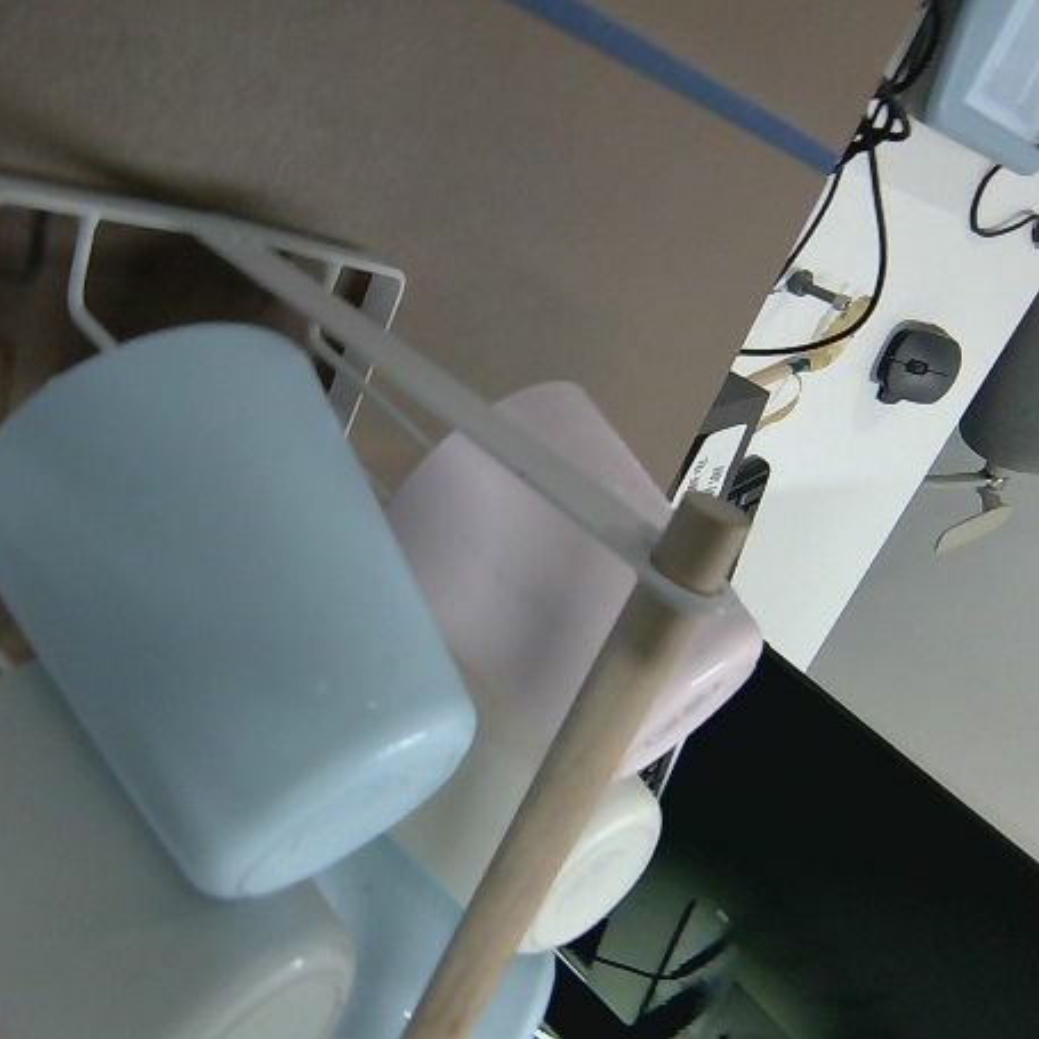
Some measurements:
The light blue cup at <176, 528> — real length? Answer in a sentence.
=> End to end, the light blue cup at <176, 528> spans about 9.9 centimetres.
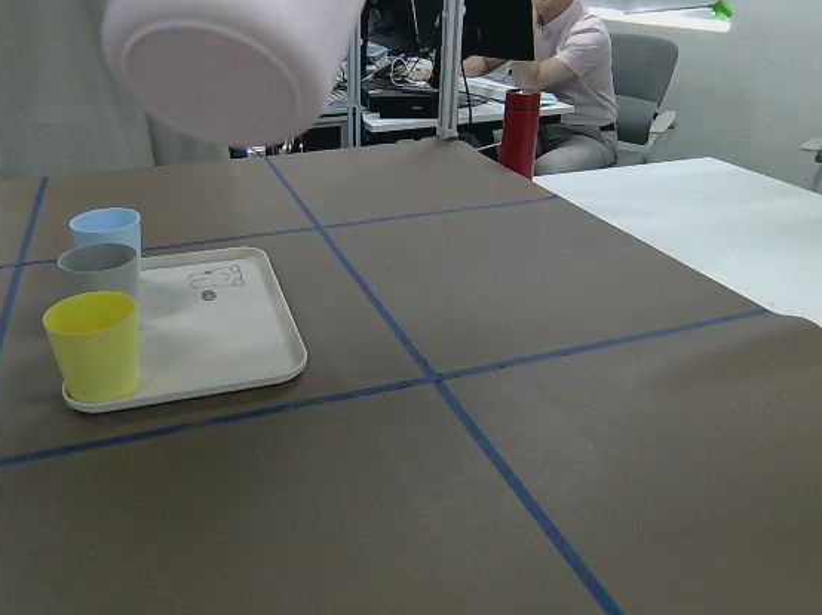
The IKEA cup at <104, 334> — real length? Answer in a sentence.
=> End to end, the IKEA cup at <104, 334> spans about 9.7 centimetres.
